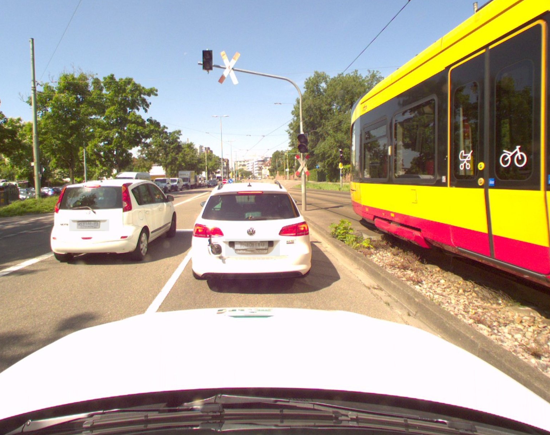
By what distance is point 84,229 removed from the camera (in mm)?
5711

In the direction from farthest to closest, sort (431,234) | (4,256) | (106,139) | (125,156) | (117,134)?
(106,139) → (125,156) → (117,134) → (4,256) → (431,234)

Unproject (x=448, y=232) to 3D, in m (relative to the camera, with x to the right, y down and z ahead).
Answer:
(2.33, 0.16, 5.09)

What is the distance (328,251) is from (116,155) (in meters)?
33.3

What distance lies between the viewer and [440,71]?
4962mm

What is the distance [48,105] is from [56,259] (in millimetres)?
20346

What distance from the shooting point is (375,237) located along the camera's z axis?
8.00 m

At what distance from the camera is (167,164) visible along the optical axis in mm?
53688

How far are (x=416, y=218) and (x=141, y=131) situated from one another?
29.5 meters

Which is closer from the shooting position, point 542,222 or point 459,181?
point 542,222

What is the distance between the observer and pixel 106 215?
5.84m

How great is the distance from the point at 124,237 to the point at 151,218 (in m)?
1.07

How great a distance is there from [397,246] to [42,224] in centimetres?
1274

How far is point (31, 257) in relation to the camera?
262 inches

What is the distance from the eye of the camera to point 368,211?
322 inches

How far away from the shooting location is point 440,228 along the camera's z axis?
5277 millimetres

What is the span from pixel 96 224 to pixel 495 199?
5.89m

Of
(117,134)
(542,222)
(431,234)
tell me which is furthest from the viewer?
(117,134)

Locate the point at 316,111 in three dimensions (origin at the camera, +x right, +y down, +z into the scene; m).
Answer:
(6.27, -16.54, 54.20)

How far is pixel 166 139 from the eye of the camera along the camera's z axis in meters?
53.8

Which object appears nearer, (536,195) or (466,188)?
(536,195)

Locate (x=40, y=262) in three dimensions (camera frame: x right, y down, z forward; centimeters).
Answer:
(-447, 83, 634)

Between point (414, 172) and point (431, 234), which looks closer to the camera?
point (431, 234)
